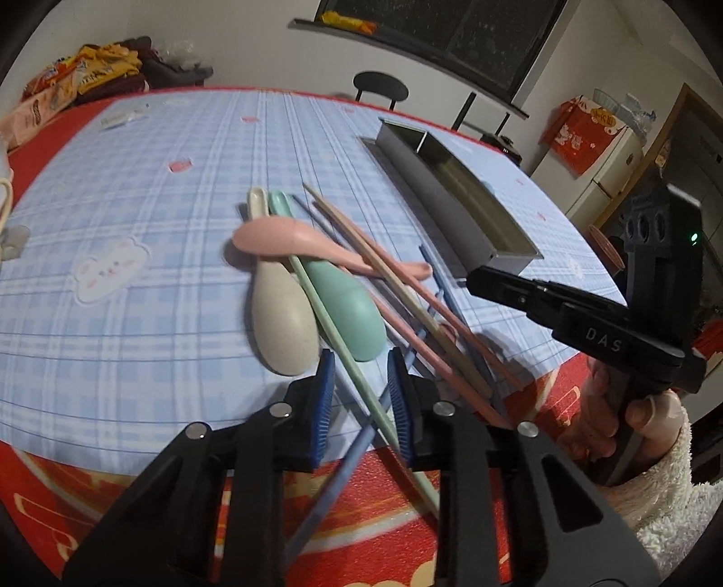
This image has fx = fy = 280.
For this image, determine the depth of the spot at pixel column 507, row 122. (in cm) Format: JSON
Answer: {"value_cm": 144.3}
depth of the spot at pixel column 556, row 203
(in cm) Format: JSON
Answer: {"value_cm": 153.8}
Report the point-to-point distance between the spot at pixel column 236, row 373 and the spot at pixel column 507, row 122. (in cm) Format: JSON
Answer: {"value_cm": 204.8}
